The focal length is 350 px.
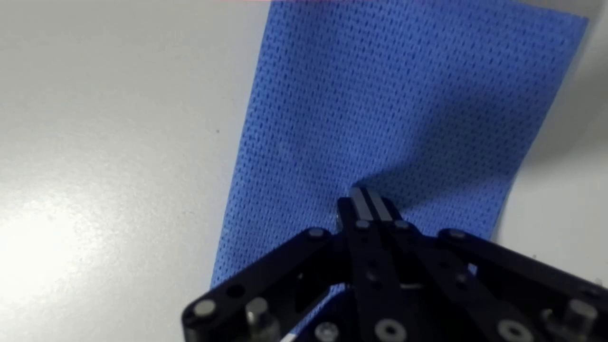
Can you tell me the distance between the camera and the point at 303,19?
15.4cm

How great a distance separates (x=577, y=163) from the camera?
0.177 meters

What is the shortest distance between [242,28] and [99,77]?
74 mm

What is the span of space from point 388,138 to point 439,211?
48 mm

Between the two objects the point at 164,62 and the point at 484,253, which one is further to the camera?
the point at 164,62

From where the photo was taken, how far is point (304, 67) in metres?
0.160

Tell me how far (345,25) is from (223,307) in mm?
126

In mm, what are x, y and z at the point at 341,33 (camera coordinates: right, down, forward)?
(16, -62, 156)

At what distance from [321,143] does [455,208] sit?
0.077 meters

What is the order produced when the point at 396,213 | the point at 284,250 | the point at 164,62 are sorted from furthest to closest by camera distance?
the point at 164,62, the point at 396,213, the point at 284,250

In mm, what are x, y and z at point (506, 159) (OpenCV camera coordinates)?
(99, -6, 172)

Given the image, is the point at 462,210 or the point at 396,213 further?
the point at 462,210

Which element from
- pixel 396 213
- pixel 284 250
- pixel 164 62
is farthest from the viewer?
pixel 164 62

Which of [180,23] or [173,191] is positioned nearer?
[180,23]

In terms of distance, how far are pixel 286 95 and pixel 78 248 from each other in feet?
0.480

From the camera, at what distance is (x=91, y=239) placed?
194 mm

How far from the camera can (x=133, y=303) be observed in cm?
20.6

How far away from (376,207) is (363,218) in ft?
0.043

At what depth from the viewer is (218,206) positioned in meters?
0.188

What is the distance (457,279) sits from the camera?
9.6 cm

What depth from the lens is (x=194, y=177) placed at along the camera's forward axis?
0.183 meters

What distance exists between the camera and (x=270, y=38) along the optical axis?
156mm

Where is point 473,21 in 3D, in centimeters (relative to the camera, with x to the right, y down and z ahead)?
(7.4, -6.7, 15.4)
